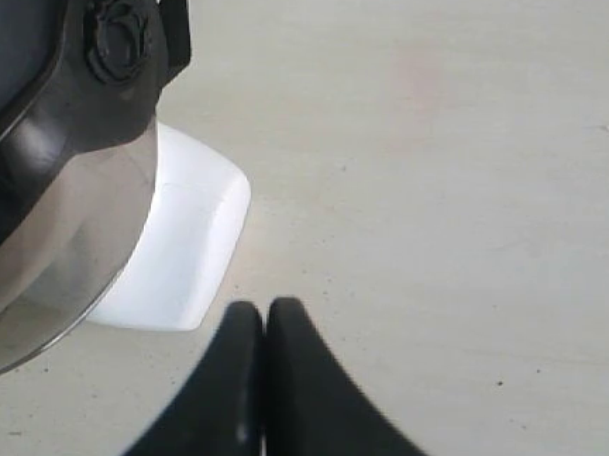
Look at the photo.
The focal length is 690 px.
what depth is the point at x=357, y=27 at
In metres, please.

0.57 m

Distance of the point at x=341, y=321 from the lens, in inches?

19 in

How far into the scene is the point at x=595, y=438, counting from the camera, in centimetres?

44 cm

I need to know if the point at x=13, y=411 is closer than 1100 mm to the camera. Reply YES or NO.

YES

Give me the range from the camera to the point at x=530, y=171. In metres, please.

0.50 m

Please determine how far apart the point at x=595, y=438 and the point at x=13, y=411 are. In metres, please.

0.38 m

